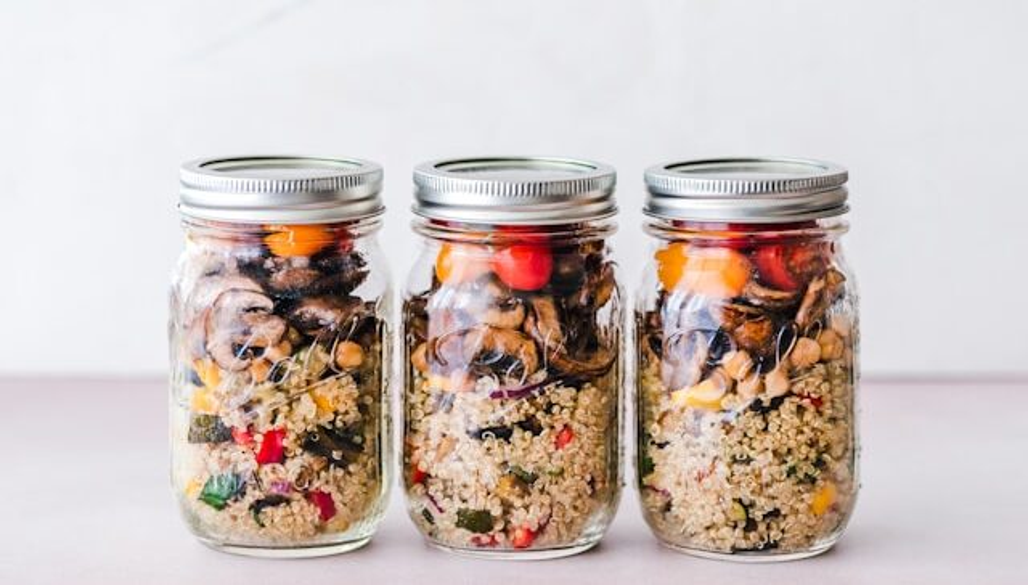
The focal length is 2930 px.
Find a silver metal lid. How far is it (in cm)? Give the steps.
Location: (280, 190)
Endpoints: (180, 190), (381, 188)
Size in the image = sqrt((381 - 180)^2 + (190 - 188)^2) = 201 px
Physical size: about 6.9 cm
Depth = focal length * physical size / size in the image = 2930 * 6.9 / 201 = 100.6 cm
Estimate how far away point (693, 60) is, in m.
1.308
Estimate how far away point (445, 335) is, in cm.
101.6
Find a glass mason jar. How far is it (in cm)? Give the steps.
Location: (746, 359)
Endpoints: (746, 159), (749, 558)
Size in the image = sqrt((749 - 746)^2 + (558 - 159)^2) = 399 px
Physical size: about 13.7 cm
Depth = focal length * physical size / size in the image = 2930 * 13.7 / 399 = 100.6 cm
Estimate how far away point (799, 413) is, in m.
1.009
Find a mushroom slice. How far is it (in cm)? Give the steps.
Location: (558, 341)
Endpoints: (530, 312), (601, 373)
Size in the image = sqrt((601 - 530)^2 + (373 - 312)^2) = 94 px
Physical size: about 3.2 cm
Depth = focal length * physical size / size in the image = 2930 * 3.2 / 94 = 99.7 cm
